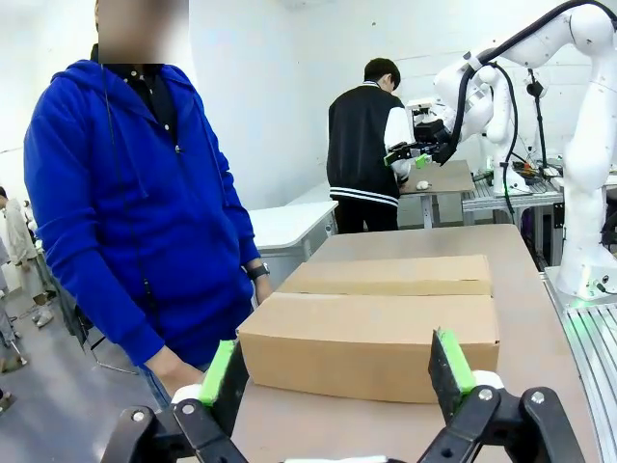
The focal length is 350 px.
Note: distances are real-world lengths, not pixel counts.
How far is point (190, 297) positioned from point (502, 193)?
1.717m

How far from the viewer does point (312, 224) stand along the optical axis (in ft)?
4.281

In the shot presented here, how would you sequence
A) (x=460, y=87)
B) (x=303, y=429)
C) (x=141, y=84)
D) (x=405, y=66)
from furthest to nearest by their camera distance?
(x=405, y=66) → (x=460, y=87) → (x=141, y=84) → (x=303, y=429)

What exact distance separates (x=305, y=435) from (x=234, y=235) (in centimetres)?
44.4

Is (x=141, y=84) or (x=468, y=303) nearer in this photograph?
(x=468, y=303)

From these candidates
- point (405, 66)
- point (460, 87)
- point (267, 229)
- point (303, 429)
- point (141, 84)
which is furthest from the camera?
point (405, 66)

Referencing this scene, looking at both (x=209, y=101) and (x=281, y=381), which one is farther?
(x=209, y=101)

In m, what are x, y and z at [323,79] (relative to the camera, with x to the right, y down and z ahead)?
(0.141, -1.464, 3.043)

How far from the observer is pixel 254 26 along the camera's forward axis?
2.337m

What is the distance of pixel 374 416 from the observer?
40.8 centimetres

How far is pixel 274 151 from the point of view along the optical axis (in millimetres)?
2588

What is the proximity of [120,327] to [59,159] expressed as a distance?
0.280 meters

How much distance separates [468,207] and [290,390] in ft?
5.252

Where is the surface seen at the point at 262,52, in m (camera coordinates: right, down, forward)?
(-0.356, -1.436, 2.460)

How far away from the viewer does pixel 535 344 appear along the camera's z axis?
0.443m

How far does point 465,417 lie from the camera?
0.078 meters

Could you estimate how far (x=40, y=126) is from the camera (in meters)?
0.424

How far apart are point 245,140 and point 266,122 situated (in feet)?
1.085

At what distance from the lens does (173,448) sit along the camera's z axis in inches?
3.46

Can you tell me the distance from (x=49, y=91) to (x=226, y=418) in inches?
24.35

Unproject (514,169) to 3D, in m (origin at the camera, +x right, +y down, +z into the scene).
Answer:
(1.312, -0.429, 1.937)

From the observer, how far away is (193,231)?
635 millimetres

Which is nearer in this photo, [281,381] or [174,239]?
[281,381]
